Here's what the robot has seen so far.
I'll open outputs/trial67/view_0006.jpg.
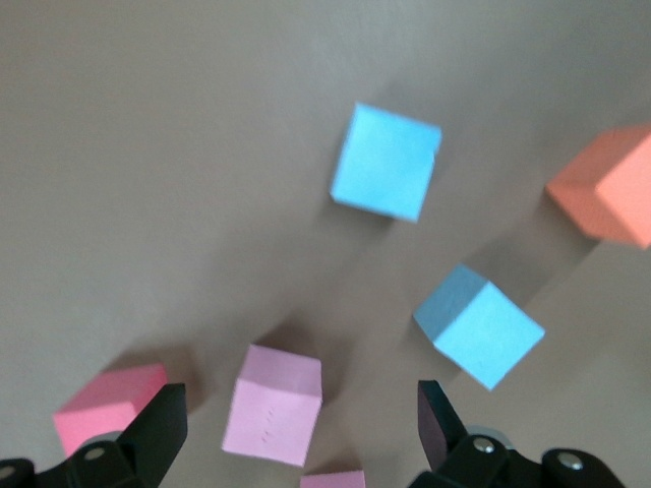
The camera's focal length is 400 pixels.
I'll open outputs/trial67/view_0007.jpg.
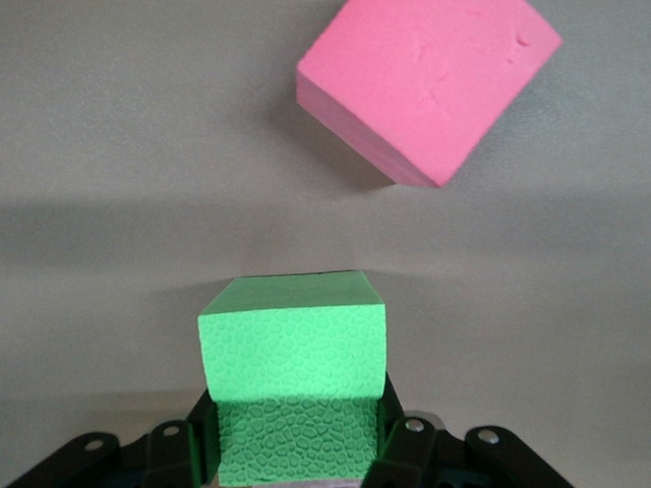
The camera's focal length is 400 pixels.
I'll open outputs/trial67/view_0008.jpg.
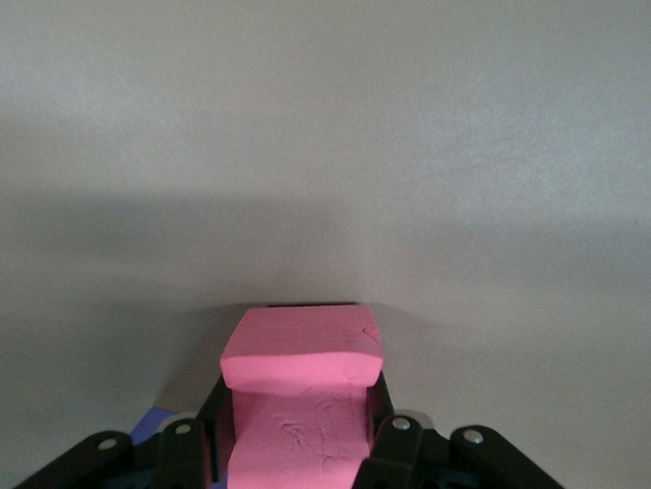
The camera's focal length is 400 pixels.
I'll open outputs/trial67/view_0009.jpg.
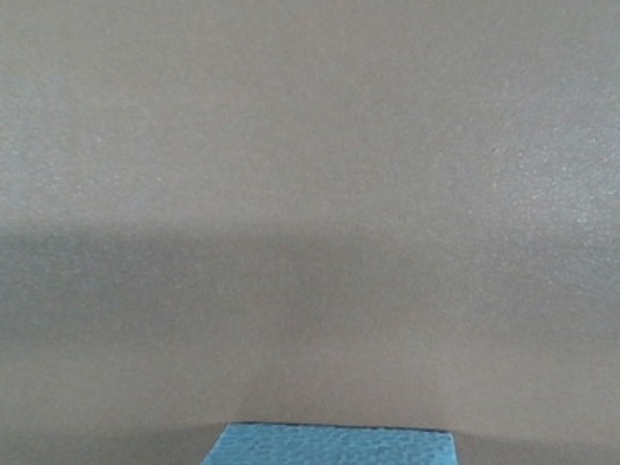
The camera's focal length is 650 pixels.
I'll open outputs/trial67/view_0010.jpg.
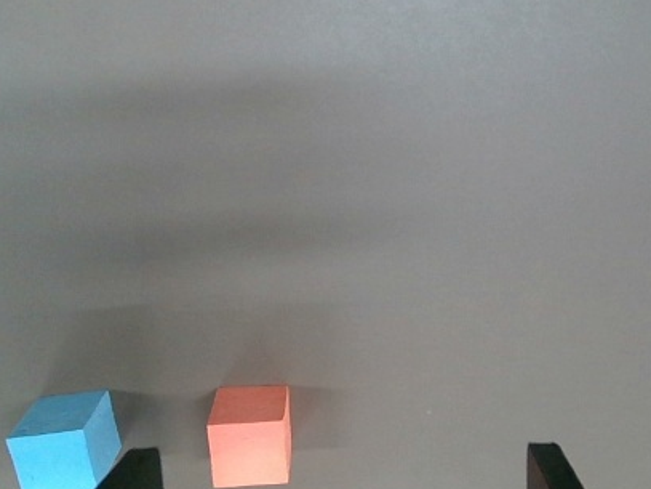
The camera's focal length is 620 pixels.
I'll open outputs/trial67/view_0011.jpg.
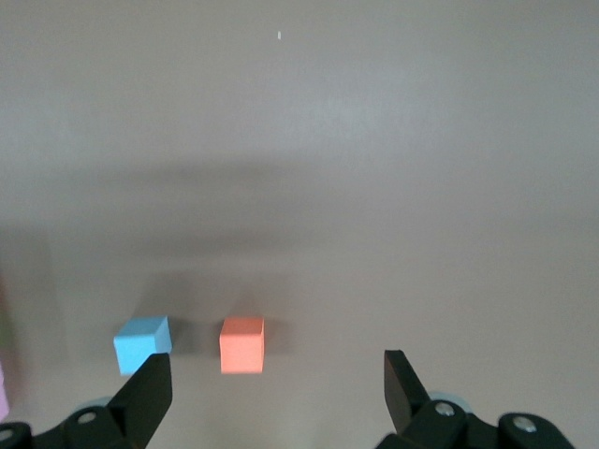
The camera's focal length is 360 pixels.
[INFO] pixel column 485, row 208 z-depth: 56 cm
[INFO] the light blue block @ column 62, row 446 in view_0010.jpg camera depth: 50 cm
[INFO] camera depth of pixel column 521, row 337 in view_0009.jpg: 16 cm
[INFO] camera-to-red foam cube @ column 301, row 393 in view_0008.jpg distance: 14 cm
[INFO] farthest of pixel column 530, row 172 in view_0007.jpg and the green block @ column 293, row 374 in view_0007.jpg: Pixel column 530, row 172 in view_0007.jpg
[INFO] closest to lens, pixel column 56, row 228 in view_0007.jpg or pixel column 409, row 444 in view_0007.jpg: Pixel column 409, row 444 in view_0007.jpg
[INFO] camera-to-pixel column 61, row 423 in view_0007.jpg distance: 19 cm
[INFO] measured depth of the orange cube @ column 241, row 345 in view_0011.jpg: 53 cm
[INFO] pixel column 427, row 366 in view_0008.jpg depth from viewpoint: 21 cm
